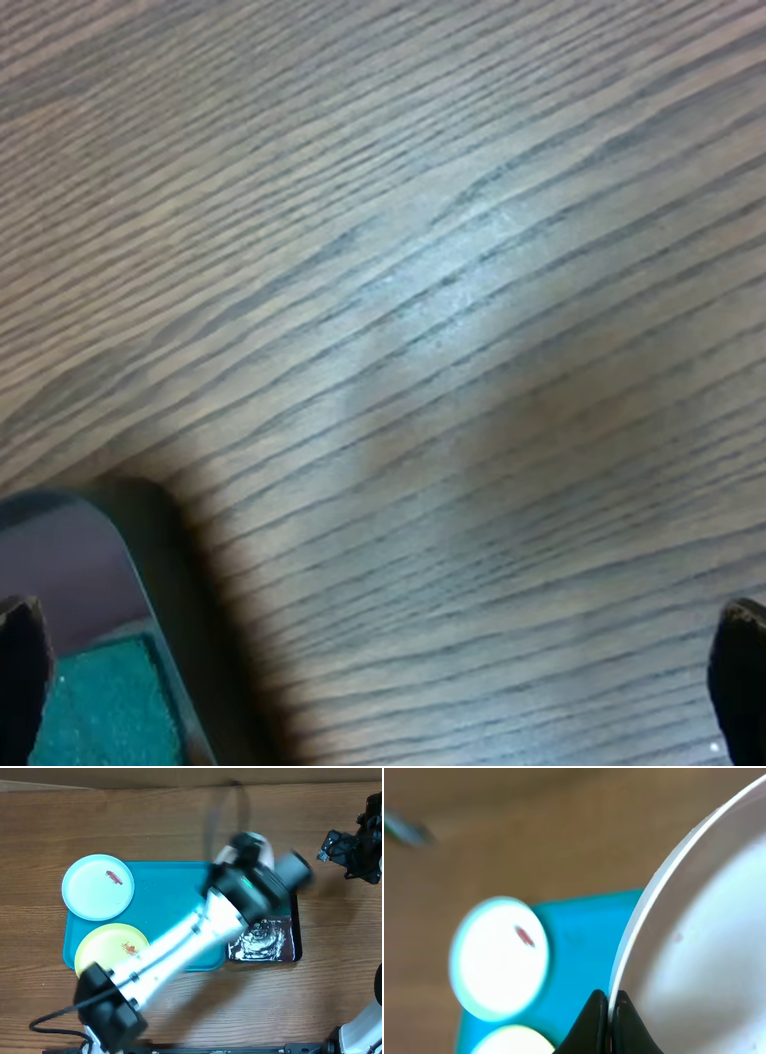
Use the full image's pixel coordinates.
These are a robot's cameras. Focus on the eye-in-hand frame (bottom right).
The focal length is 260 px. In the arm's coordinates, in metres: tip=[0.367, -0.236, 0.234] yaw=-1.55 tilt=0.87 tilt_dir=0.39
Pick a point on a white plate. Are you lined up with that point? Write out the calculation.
White plate: at (751, 927)
Where the gripper would land if lowered vertically: (688, 1002)
Error right in the image ≈ 0.055 m
Error up in the image ≈ 0.031 m
Image right, in the arm's axes = (cos(yaw), sin(yaw)) = (cos(-1.55), sin(-1.55)) = (0.021, -1.000)
Image up, in the arm's axes = (-sin(yaw), cos(yaw)) = (1.000, 0.021)
Move = error right × image right + error up × image up = 0.055 × (0.021, -1.000) + 0.031 × (1.000, 0.021) = (0.032, -0.054) m
Target = tip + move = (0.367, -0.236) + (0.032, -0.054) = (0.399, -0.290) m
Distance to move = √(0.032² + (-0.054)²) = 0.063 m
Lined up (within 0.02 m)? 0.063 ≥ 0.02, so no
